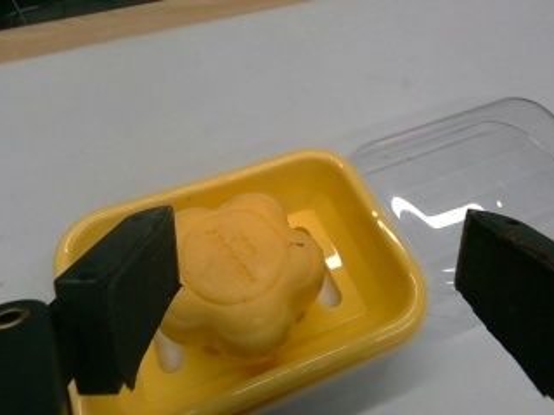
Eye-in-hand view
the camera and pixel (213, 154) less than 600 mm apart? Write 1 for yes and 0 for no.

1

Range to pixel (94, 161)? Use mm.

305

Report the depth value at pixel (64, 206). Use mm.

281

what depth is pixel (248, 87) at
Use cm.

36.0

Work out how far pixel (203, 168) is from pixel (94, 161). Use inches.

3.5

